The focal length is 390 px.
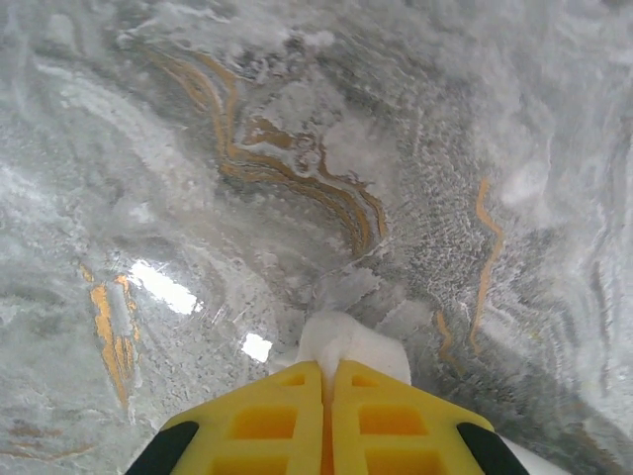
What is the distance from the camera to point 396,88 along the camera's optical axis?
0.104m

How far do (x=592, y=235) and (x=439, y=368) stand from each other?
6.7 centimetres

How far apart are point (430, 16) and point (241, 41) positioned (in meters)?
0.049

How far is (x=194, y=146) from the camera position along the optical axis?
107 millimetres

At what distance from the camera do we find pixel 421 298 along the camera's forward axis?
12.7cm

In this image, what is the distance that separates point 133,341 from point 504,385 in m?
0.132

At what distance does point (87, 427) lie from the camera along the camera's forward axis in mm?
138

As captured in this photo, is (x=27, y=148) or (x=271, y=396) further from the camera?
(x=27, y=148)

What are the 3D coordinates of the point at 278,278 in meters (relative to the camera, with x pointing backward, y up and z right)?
(-0.122, -0.013, -0.013)

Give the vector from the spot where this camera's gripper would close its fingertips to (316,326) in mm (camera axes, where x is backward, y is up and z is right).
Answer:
(-24, 9, -3)

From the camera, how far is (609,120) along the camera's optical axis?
0.361 feet

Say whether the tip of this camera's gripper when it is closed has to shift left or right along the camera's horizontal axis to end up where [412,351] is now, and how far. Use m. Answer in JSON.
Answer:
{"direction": "right", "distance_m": 0.031}

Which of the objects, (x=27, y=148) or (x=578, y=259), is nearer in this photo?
(x=27, y=148)

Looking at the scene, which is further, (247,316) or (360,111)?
(247,316)

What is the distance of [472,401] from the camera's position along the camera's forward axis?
144 millimetres

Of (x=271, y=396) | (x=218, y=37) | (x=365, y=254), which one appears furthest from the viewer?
(x=365, y=254)

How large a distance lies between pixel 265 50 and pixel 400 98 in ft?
0.123

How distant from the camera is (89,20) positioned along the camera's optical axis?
0.311 ft

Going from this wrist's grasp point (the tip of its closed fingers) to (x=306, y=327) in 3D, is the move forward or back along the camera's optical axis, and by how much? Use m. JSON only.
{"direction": "forward", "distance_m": 0.029}

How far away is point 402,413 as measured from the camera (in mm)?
70

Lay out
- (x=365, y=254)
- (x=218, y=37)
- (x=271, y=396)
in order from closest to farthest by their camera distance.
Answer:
(x=271, y=396) → (x=218, y=37) → (x=365, y=254)

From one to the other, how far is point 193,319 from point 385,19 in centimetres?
10.4

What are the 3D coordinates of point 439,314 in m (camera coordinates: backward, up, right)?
(-0.130, -0.025, 0.040)

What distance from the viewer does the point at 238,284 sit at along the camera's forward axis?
4.80 inches

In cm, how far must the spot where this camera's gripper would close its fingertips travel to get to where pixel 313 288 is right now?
3.7

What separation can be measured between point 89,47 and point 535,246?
0.139 meters

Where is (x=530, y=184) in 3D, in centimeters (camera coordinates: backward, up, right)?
(-11.6, 1.6, 6.3)
